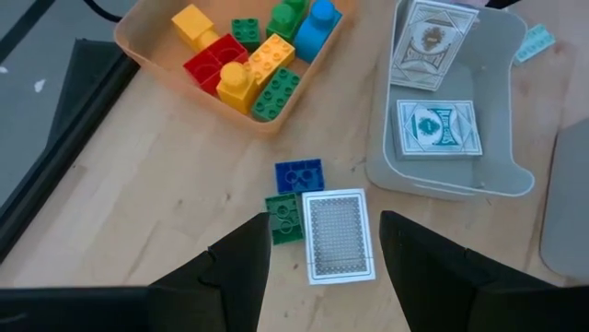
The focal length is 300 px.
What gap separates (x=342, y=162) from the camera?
336 mm

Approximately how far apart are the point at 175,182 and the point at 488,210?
1.138 feet

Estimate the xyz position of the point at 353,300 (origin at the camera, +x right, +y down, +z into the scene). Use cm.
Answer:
(5.8, 13.2, 30.1)

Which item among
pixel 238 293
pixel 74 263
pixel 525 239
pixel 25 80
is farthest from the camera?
pixel 25 80

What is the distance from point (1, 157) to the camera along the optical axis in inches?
45.06

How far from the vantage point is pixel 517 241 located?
1.068 feet

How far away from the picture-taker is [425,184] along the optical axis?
26.5 cm

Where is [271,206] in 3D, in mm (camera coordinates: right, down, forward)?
(-25, 37, 300)

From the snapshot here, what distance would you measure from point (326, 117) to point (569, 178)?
0.271 meters

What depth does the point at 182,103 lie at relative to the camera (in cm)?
34.2

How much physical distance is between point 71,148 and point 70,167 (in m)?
0.021

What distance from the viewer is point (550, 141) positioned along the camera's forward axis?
0.357 metres

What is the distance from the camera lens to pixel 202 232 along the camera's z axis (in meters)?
0.308

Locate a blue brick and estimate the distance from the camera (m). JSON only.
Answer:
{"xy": [299, 175], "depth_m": 0.312}

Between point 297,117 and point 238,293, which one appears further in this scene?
point 297,117

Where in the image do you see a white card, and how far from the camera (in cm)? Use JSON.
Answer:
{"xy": [340, 233], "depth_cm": 30.0}

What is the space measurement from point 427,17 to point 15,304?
1.146ft

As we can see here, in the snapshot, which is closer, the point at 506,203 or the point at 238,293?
the point at 238,293

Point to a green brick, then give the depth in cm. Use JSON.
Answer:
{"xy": [283, 219], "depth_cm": 29.5}

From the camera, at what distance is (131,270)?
0.294 m
